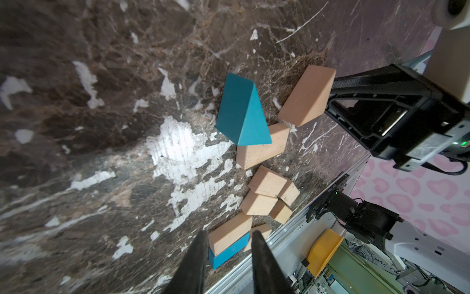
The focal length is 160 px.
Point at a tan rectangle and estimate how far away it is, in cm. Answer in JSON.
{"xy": [252, 154], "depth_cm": 15.4}
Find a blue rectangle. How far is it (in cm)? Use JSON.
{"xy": [216, 260], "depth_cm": 21.1}
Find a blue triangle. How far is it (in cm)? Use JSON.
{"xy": [242, 124], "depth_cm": 10.8}
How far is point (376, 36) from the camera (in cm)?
22.9
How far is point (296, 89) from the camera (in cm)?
16.9
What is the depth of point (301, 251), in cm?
66.2
